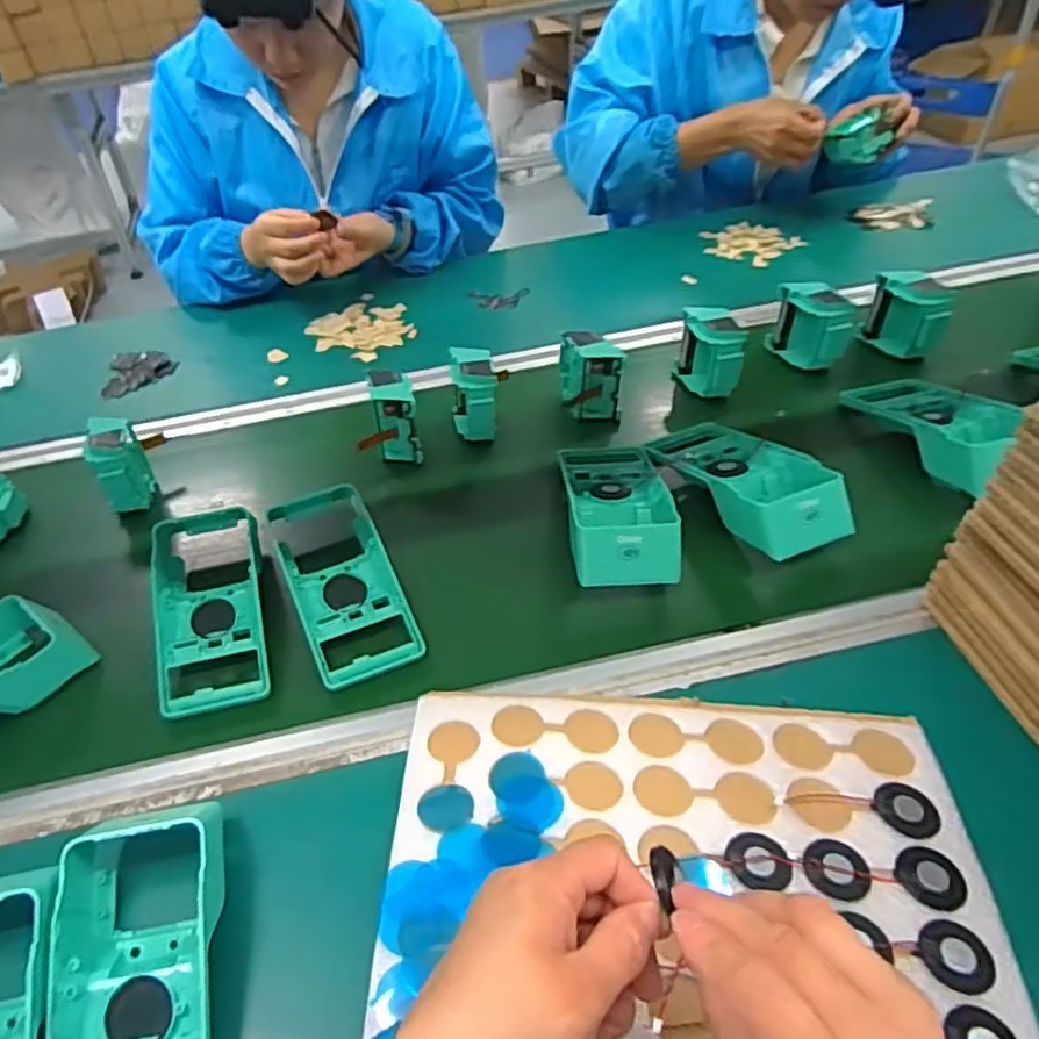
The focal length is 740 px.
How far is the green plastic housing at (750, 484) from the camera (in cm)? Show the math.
Opposite edges: (667, 436), (846, 538)
True span ≈ 17.5 cm
Apparent span = √((846 - 667)² + (538 - 436)²) = 206 px
Distance from the camera = focal length × true span / apparent span = 740 × 17.5 / 206 = 62.9 cm
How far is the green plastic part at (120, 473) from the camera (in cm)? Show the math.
Opposite edges: (94, 418), (145, 512)
True span ≈ 10.3 cm
Apparent span = √((145 - 94)² + (512 - 418)²) = 107 px
Distance from the camera = focal length × true span / apparent span = 740 × 10.3 / 107 = 71.2 cm
